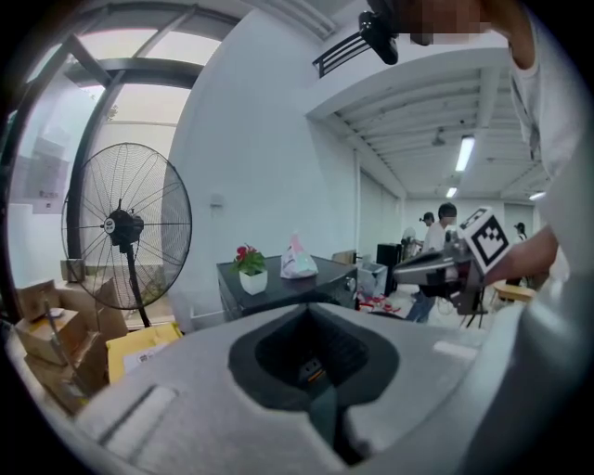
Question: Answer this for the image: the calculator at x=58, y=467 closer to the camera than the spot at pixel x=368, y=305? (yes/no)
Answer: Not found.

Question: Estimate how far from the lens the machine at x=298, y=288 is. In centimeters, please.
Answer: 46.1 centimetres.

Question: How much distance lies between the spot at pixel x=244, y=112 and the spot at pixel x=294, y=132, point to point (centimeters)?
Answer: 53.0 centimetres.

